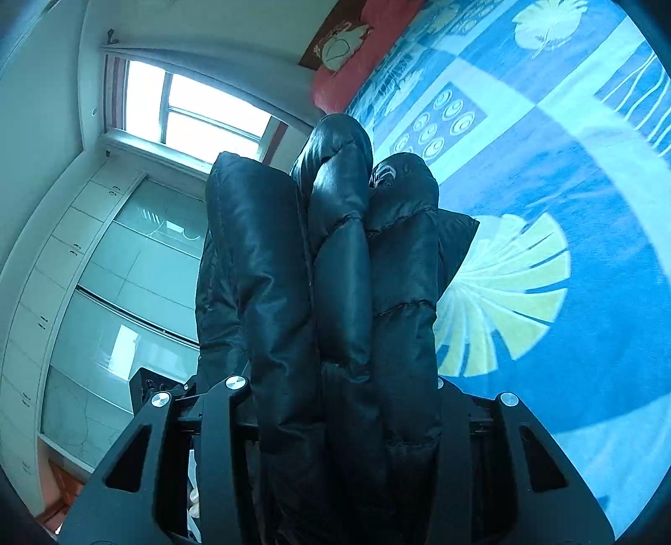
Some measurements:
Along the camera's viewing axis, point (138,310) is 163 cm out.
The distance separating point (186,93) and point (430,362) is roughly 249 cm.
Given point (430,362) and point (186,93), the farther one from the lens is point (186,93).
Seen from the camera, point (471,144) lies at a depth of 21 cm.
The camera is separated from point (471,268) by 17 cm.
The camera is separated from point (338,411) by 6 cm.
